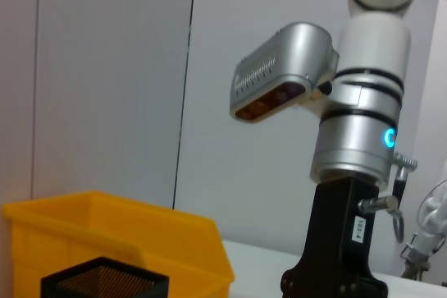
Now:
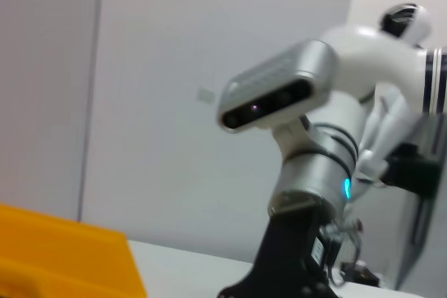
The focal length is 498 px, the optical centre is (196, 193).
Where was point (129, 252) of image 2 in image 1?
[218, 236]
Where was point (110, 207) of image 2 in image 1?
[200, 208]
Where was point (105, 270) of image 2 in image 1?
[196, 252]
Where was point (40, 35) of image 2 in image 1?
[143, 48]
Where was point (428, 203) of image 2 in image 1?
out of view
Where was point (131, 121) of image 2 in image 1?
[221, 126]
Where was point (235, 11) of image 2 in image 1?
[323, 19]
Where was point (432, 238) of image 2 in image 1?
out of view
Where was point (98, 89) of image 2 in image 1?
[191, 97]
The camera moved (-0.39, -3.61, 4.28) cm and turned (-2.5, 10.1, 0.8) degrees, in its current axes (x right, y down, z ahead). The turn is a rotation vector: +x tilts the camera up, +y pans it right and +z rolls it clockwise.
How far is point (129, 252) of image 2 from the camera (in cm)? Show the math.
Match in image 1: (218, 236)
Lens distortion: small
Corrected for the turn = (218, 236) rotated by (2.5, -10.1, -0.8) degrees = (130, 215)
Shift in y = 215 - 252 = -37 px
Pixels from centre = 215 - 193 = 22 px
Depth = (focal length * move down - pixels from centre * move ahead) / shift = (498 * (-3.61) - 22 * 4.28) / (-37) = (-1797.78 - 94.16) / (-37) = -1891.94 / (-37) = 51.1 cm
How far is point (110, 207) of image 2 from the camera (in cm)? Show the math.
Match in image 1: (200, 208)
Lens distortion: small
Corrected for the turn = (200, 208) rotated by (2.5, -10.1, -0.8) degrees = (111, 187)
Shift in y = 187 - 207 = -20 px
Pixels from centre = 187 - 193 = -6 px
Depth = (focal length * move down - pixels from centre * move ahead) / shift = (498 * (-3.61) - (-6) * 4.28) / (-20) = (-1797.78 - (-25.68)) / (-20) = -1772.1 / (-20) = 88.6 cm
